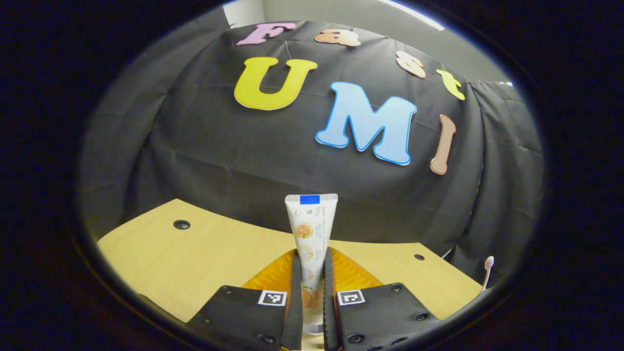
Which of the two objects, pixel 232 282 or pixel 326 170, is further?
pixel 326 170

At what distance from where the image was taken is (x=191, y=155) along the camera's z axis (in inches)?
18.15

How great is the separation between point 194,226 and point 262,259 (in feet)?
0.755

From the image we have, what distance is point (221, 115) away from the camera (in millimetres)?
449

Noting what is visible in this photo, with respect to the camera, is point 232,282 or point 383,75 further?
point 383,75

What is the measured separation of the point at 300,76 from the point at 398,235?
85.6 cm

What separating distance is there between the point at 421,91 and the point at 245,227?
0.977 m

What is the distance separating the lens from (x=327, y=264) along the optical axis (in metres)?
0.099

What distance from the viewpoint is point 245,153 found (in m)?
0.487

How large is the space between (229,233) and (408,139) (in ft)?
2.420

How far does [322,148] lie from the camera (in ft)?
1.666

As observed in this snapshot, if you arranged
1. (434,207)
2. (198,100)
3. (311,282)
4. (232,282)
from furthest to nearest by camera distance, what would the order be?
(434,207), (198,100), (232,282), (311,282)

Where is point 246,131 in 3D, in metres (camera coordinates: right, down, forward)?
(-0.218, -0.183, 0.471)

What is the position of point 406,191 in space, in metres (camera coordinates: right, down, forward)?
(0.401, 0.060, 0.569)

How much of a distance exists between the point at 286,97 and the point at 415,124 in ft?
1.712

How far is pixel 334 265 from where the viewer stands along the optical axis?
9.9cm

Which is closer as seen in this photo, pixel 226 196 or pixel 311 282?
pixel 311 282

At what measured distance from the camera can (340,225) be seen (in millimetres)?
563

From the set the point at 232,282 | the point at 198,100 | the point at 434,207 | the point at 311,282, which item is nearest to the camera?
the point at 311,282

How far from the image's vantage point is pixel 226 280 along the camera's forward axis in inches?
8.50

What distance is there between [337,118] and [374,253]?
57.0 cm

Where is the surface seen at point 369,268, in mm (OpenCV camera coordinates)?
(183, 320, 394)

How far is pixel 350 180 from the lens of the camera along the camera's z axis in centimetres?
53.7
